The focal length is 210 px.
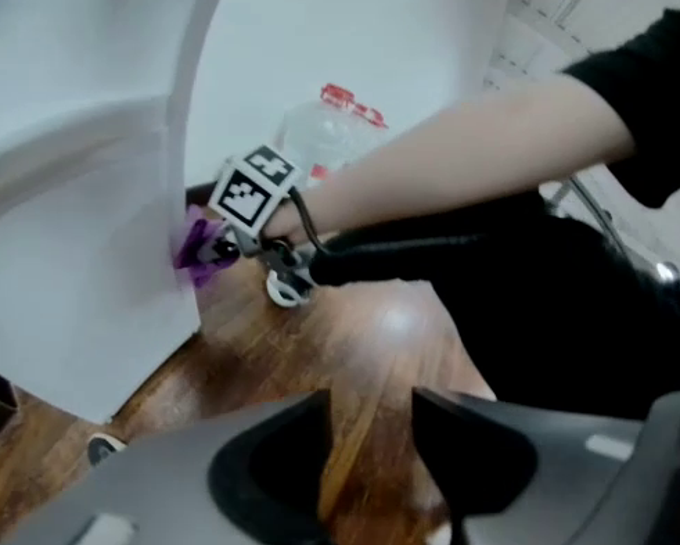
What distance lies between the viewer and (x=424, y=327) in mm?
685

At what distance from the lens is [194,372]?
13.77 inches

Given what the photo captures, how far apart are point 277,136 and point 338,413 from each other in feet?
3.189

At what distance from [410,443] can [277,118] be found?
3.690 feet

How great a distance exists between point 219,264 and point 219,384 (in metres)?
0.241

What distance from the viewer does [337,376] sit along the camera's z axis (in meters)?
0.453

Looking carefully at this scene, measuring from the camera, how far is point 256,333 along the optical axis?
461 mm

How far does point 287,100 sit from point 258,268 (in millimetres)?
649

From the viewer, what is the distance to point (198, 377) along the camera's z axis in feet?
1.134

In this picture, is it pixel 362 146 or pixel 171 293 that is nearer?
pixel 171 293

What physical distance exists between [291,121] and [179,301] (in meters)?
0.752

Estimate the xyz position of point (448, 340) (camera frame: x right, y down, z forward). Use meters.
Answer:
(0.396, 0.248, 0.682)

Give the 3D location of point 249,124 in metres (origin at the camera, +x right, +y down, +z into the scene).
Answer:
(-0.318, -0.517, 0.628)

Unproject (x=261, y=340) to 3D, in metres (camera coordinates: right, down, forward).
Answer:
(-0.184, 0.154, 0.454)

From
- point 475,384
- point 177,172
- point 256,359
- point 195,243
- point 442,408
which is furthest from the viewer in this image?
point 475,384

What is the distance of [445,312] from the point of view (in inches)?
31.53

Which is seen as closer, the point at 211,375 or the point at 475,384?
the point at 211,375

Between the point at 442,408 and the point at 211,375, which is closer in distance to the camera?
the point at 442,408

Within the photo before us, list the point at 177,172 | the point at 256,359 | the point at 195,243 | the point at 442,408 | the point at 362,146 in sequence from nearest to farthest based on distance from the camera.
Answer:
the point at 442,408
the point at 177,172
the point at 195,243
the point at 256,359
the point at 362,146

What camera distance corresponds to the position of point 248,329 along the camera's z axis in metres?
0.460

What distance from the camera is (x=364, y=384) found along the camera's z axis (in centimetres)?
45.9

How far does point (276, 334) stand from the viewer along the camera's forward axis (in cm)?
47.6
